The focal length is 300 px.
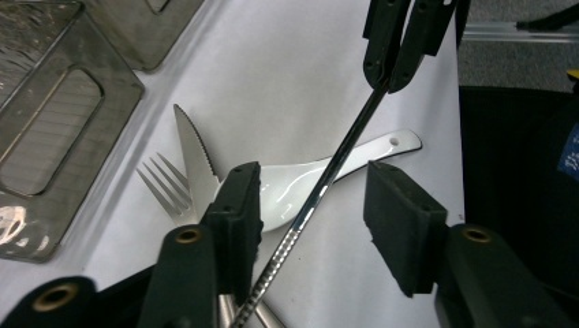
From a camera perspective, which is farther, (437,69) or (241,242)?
(437,69)

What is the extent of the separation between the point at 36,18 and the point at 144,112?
0.296 feet

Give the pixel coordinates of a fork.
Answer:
[164, 187]

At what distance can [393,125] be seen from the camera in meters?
0.203

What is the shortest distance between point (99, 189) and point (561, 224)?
1.026 feet

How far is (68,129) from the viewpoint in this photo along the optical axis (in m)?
0.186

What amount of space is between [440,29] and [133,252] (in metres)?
0.204

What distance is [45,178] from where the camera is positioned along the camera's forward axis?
0.178 metres

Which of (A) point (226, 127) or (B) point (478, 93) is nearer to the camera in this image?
(A) point (226, 127)

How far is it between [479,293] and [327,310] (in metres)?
0.118

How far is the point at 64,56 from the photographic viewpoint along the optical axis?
0.574 ft

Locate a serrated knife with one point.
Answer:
(194, 160)

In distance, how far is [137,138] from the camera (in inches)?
8.93

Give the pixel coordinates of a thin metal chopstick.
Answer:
(335, 170)

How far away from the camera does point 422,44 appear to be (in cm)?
11.5

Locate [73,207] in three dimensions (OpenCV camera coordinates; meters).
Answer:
(-0.145, 0.029, 0.197)

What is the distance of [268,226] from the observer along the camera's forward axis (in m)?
0.177

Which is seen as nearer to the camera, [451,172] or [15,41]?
[451,172]

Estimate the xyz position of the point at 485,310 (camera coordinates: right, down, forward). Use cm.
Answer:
(3.3, 2.5, 5.0)

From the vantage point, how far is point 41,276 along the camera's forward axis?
7.33 inches
